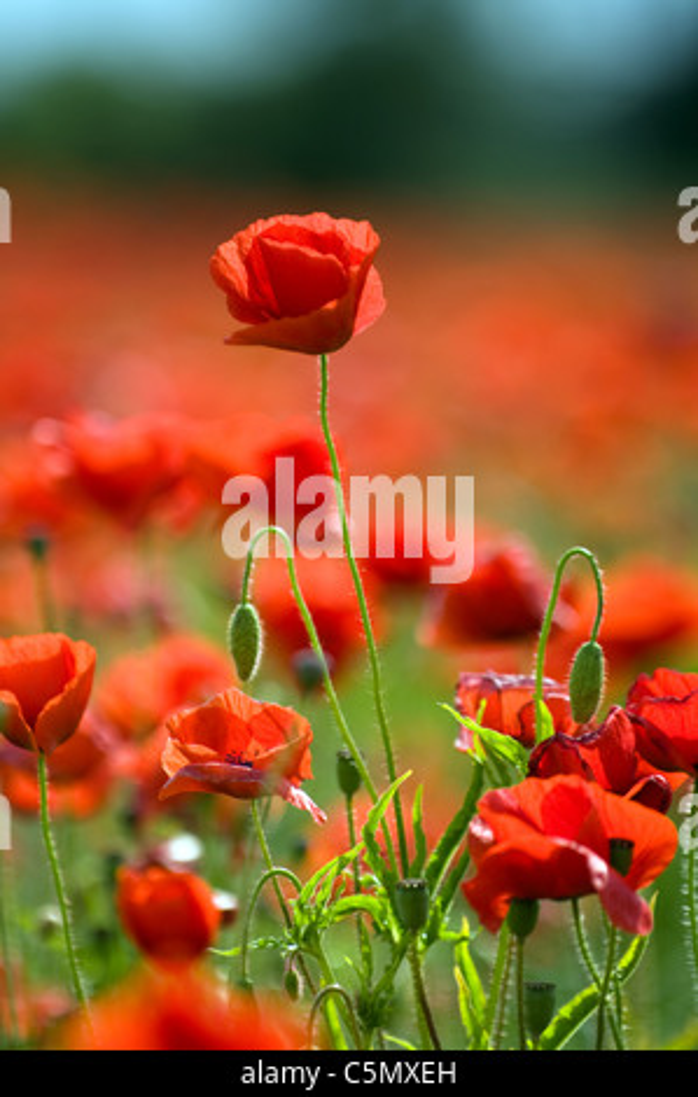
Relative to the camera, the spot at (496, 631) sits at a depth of one thousand one hundred seventy-five millimetres.
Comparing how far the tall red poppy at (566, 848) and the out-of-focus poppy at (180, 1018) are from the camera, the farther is the tall red poppy.
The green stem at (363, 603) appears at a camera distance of eight hundred fifty-nine millimetres.
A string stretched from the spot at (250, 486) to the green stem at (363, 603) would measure two hundred forty millimetres.
